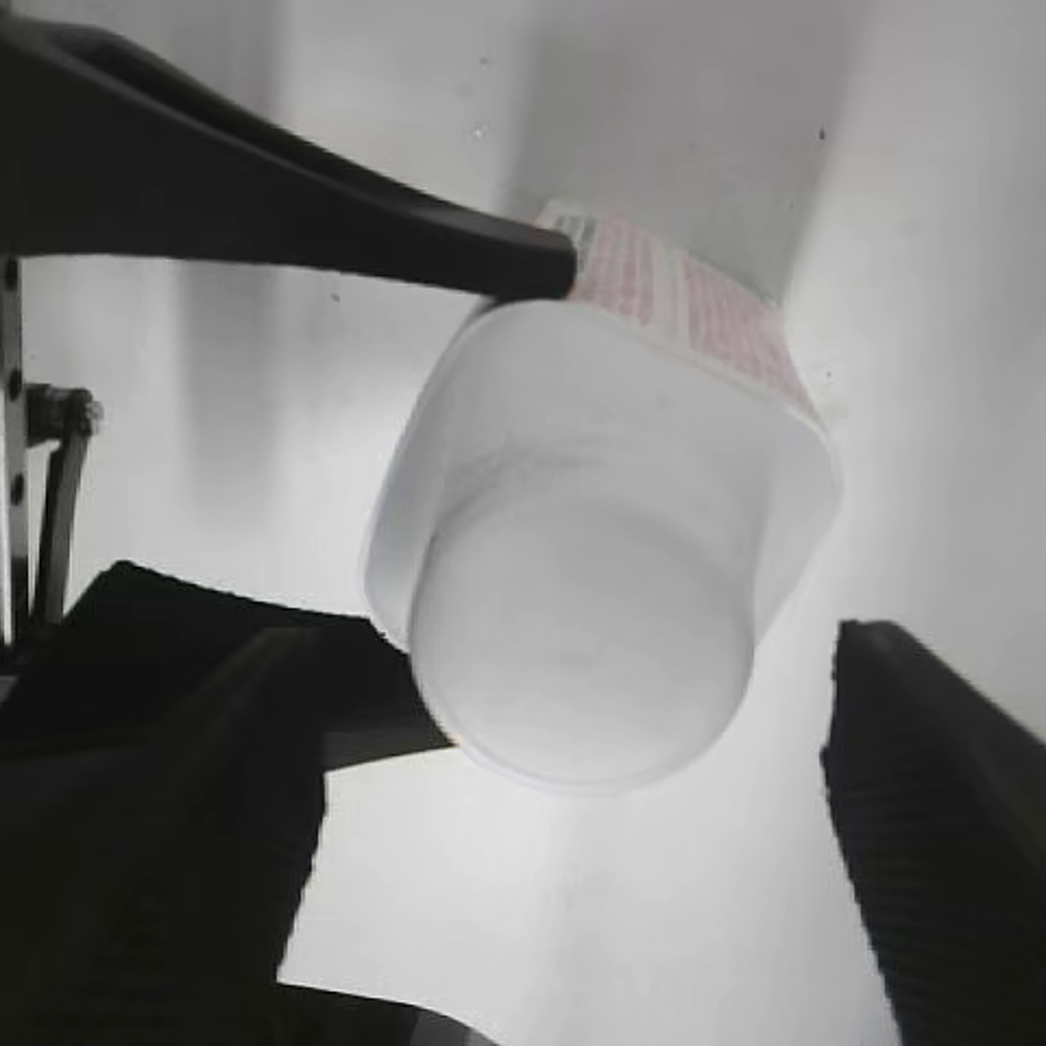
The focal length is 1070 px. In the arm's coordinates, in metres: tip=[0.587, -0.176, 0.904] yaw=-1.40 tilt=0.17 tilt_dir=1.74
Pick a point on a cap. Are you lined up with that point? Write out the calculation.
Cap: at (585, 622)
Where the gripper would land: (578, 707)
Error right in the picture ≈ 0.001 m
Error up in the picture ≈ 0.011 m
Picture right, in the arm's axes = (cos(yaw), sin(yaw)) = (cos(-1.40), sin(-1.40)) = (0.170, -0.985)
Picture up, in the arm's axes = (-sin(yaw), cos(yaw)) = (0.985, 0.170)
Move = error right * picture right + error up * picture up = 0.001 * (0.170, -0.985) + 0.011 * (0.985, 0.170) = (0.011, 0.001) m
Target = tip + move = (0.587, -0.176) + (0.011, 0.001) = (0.598, -0.175) m
Length of the move = sqrt(0.011^2 + 0.001^2) = 0.011 m
Lined up (within 0.02 m)? 0.011 < 0.02, so yes
